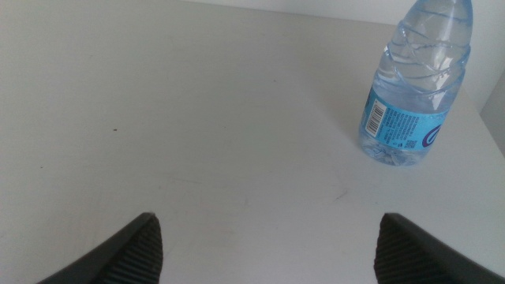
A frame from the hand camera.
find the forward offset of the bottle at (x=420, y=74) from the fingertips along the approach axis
16.4 centimeters

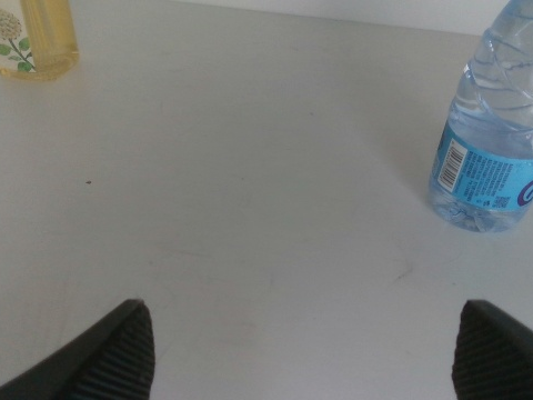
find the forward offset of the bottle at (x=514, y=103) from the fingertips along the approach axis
16.6 centimeters

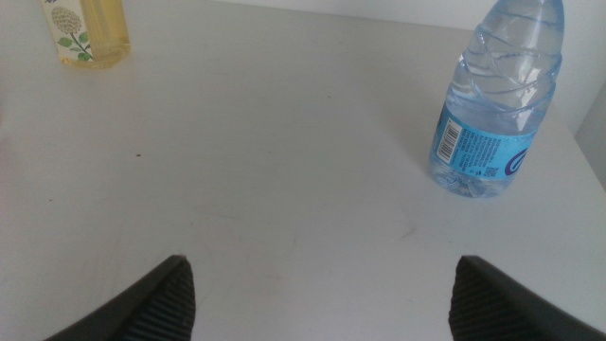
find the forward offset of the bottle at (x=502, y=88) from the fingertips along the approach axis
16.6 centimeters

